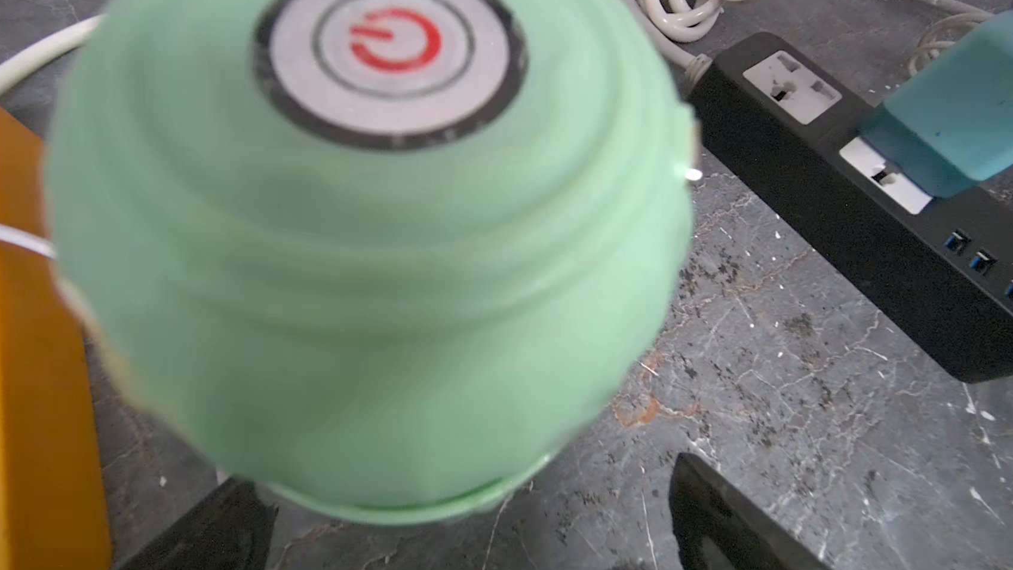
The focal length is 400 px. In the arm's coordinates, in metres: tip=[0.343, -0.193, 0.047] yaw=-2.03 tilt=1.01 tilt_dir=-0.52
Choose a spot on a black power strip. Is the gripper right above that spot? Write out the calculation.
Black power strip: at (917, 271)
Going straight down, the gripper lands at: (464, 493)
Gap right in the picture ~ 0.172 m
Gap up in the picture ~ 0.068 m
Picture right, in the arm's axes = (cos(yaw), sin(yaw)) = (cos(-2.03), sin(-2.03)) = (-0.443, -0.896)
Picture up, in the arm's axes = (-sin(yaw), cos(yaw)) = (0.896, -0.443)
Move = gap right * picture right + gap up * picture up = 0.172 * (-0.443, -0.896) + 0.068 * (0.896, -0.443) = (-0.015, -0.184) m
Target = tip + move = (0.343, -0.193) + (-0.015, -0.184) = (0.328, -0.377) m
Length of the move = sqrt((-0.015)**2 + (-0.184)**2) = 0.185 m
Lined up (within 0.02 m)? 0.185 >= 0.02, so no
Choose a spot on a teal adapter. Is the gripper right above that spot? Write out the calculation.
Teal adapter: at (941, 137)
Going straight down, the gripper lands at: (464, 493)
Gap right in the picture ~ 0.172 m
Gap up in the picture ~ 0.104 m
Picture right, in the arm's axes = (cos(yaw), sin(yaw)) = (cos(-2.03), sin(-2.03)) = (-0.443, -0.896)
Picture up, in the arm's axes = (-sin(yaw), cos(yaw)) = (0.896, -0.443)
Move = gap right * picture right + gap up * picture up = 0.172 * (-0.443, -0.896) + 0.104 * (0.896, -0.443) = (0.017, -0.200) m
Target = tip + move = (0.343, -0.193) + (0.017, -0.200) = (0.360, -0.393) m
Length of the move = sqrt(0.017**2 + (-0.200)**2) = 0.201 m
Lined up (within 0.02 m)? 0.201 >= 0.02, so no
